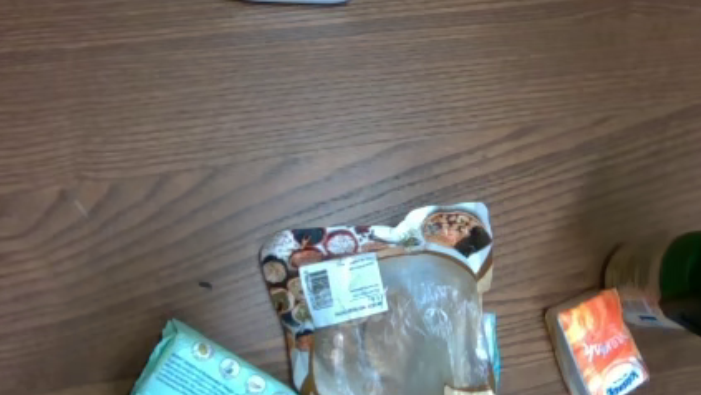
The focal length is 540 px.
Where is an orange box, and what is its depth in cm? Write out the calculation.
Location: (597, 354)
Edge pixels: (558, 365), (631, 337)
Size in pixels = √((631 - 558)² + (365 - 337)²) = 78 px
Actual size ≈ 5.7 cm
Depth = focal length × actual size / size in pixels = 540 × 5.7 / 78 = 39.5 cm
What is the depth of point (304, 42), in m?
0.38
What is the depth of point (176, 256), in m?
0.35
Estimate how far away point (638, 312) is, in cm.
38.6
